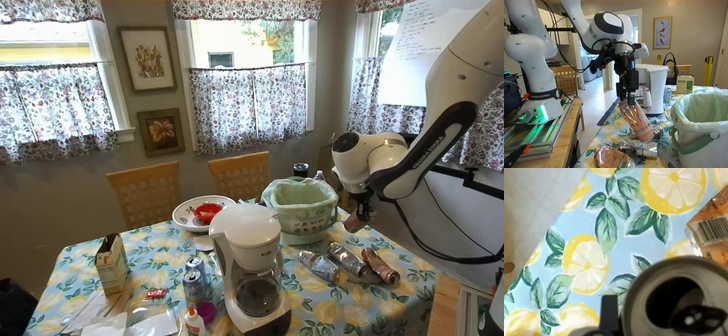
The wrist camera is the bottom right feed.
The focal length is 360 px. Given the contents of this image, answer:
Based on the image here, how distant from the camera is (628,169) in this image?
0.425 meters

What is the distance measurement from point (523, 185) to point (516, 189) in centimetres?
4.2

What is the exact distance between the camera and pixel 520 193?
4.863 feet

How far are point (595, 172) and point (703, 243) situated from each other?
0.582 ft

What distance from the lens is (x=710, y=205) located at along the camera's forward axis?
1.181 ft

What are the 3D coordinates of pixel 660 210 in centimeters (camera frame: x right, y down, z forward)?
(5.0, -4.7, 40.9)

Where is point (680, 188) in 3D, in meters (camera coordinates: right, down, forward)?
(0.069, -0.068, 0.396)

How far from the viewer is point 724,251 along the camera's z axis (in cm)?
32.9

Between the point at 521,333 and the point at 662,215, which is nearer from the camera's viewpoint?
the point at 662,215

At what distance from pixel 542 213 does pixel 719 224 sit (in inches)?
45.78

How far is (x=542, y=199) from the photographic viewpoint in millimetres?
1427

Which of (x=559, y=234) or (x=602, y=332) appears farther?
(x=559, y=234)

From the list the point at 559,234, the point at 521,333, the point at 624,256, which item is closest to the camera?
the point at 624,256

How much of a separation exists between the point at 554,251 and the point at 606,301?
0.347 m

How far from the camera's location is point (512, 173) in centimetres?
149.1

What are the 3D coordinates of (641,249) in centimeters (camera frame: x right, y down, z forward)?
(2.9, -0.2, 42.5)

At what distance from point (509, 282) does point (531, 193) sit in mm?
390

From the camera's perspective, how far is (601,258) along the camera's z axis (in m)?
0.454

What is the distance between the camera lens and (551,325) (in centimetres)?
50.2

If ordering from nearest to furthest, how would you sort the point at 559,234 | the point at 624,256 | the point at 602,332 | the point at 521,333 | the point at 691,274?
1. the point at 602,332
2. the point at 691,274
3. the point at 624,256
4. the point at 559,234
5. the point at 521,333

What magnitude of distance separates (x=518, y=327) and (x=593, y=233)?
19.2 centimetres

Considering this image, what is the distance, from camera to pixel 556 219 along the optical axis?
1.593 feet

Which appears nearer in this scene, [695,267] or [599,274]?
[695,267]
